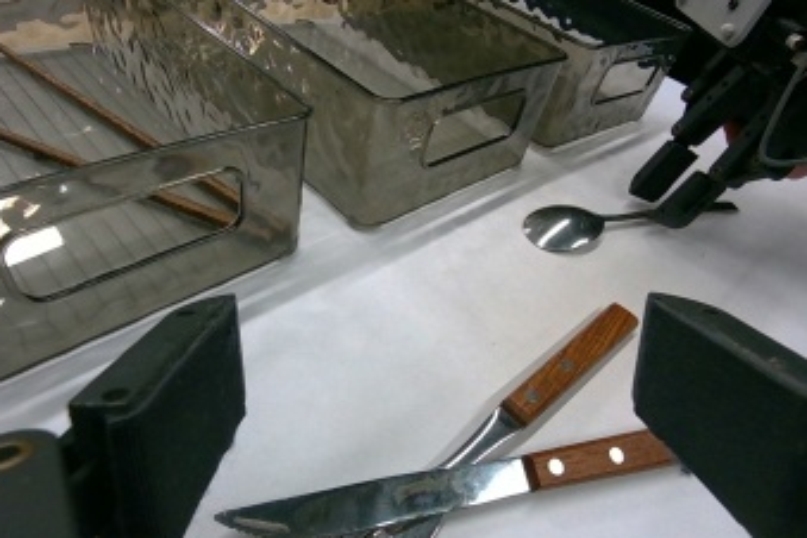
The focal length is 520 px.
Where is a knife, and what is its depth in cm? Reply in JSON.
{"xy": [391, 501], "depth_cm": 17.2}
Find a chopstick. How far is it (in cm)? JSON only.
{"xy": [213, 213], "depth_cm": 25.4}
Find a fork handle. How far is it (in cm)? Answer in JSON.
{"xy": [565, 367], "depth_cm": 22.1}
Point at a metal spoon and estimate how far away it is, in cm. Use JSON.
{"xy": [562, 229], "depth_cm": 31.0}
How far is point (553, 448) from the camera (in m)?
0.192
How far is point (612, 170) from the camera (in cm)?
38.1
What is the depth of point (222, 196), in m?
0.267
